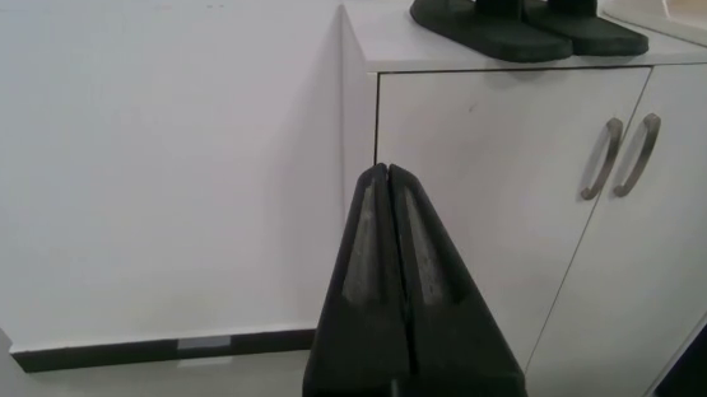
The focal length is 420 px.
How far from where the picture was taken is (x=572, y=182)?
0.492 meters

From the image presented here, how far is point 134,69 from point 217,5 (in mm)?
139

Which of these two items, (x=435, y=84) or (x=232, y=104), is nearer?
(x=435, y=84)

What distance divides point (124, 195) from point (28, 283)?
26.8 cm

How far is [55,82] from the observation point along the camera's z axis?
0.536 meters

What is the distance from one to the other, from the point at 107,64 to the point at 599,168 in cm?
62.4

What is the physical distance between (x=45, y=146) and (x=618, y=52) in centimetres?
71.9

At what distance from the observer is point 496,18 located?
44.7cm

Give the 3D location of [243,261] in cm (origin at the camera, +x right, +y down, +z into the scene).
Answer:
(-19.7, 11.4, 75.0)

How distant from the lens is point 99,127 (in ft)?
1.892

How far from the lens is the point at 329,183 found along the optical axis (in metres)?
0.684

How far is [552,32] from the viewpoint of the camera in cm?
41.3

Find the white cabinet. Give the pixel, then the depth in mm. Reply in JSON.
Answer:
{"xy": [483, 204], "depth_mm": 486}

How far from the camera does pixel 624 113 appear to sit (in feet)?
1.474

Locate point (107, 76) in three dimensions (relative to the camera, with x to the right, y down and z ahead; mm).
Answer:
(-321, -159, 540)

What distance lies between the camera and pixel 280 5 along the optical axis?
519 mm

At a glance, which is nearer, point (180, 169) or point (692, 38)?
point (692, 38)
